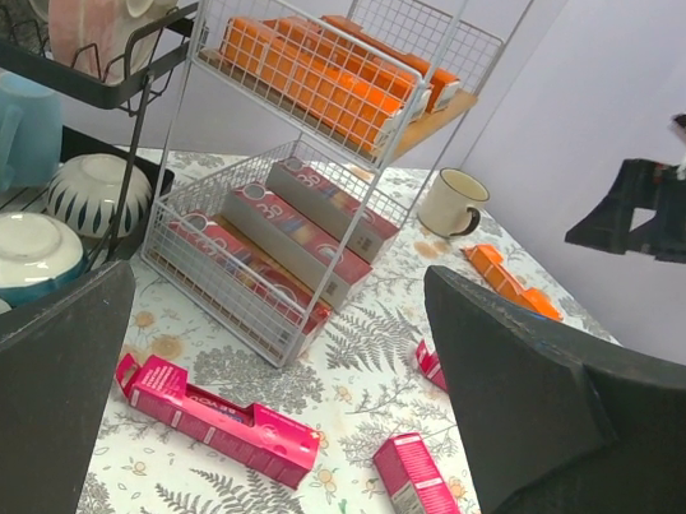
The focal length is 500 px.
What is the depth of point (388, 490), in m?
0.433
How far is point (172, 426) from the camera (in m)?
0.411
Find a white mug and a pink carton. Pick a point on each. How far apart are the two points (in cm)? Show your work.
White mug: pixel (449, 211), depth ≈ 79.7 cm
Pink carton: pixel (417, 490), depth ≈ 40.6 cm
Difference in the image plane ≈ 28.0 cm
Depth difference = 79.7 - 40.6 = 39.1 cm
Distance = √(difference in the image plane² + depth difference²) = √(28.0² + 39.1²) = 48.1 cm
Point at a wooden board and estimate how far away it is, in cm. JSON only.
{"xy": [429, 124], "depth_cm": 46.4}
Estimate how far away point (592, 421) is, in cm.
6.9
